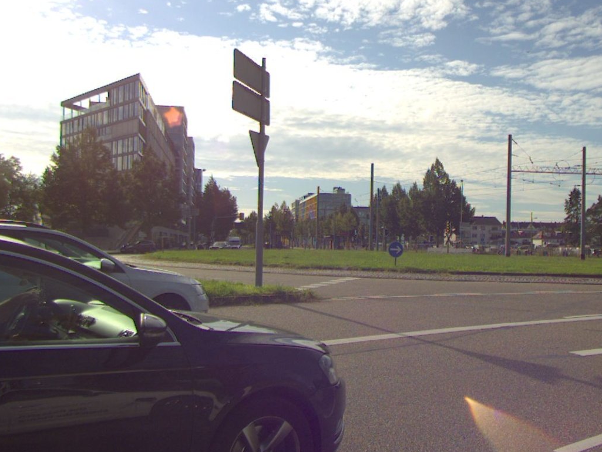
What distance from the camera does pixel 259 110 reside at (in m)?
13.0

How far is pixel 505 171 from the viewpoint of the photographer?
135 feet

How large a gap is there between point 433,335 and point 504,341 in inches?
38.5

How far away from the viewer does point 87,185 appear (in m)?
60.1

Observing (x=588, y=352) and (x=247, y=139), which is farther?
(x=247, y=139)

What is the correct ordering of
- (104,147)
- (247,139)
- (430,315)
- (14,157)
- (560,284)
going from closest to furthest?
1. (430,315)
2. (247,139)
3. (560,284)
4. (14,157)
5. (104,147)

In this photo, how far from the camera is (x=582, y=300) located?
42.0 feet

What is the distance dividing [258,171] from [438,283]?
21.5ft

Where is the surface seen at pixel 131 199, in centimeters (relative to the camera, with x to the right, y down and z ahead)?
(-1987, -295, 6869)

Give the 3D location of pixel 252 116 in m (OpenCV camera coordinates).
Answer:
(-1.07, -2.35, 12.94)

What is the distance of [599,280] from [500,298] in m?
6.92

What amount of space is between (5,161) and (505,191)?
4495 centimetres

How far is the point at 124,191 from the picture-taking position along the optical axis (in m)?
69.0

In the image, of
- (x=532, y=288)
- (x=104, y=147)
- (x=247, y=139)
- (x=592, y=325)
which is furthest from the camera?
(x=104, y=147)

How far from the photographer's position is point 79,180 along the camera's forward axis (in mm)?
60845

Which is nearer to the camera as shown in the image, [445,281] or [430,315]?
[430,315]

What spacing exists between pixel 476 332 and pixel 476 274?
10.6 m

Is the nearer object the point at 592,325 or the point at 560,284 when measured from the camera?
the point at 592,325

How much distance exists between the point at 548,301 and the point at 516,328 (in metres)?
3.96

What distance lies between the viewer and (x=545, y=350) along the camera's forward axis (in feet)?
24.4

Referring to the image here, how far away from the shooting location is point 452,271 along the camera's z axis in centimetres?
1979

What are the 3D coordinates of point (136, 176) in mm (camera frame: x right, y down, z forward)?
(-19633, -5631, 69835)

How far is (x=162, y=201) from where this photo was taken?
68856 millimetres
